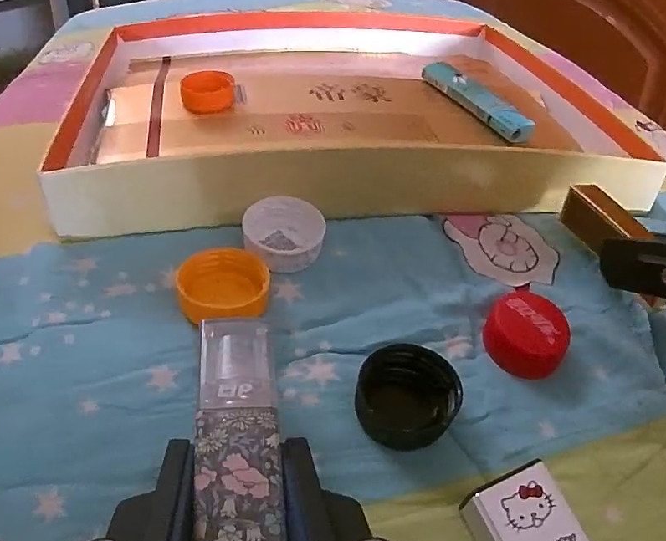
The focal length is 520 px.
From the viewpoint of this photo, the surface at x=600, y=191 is 196mm away.
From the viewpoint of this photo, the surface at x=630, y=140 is 254mm away.
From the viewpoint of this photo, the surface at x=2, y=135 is 251mm away.
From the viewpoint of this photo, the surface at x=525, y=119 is 278mm away.
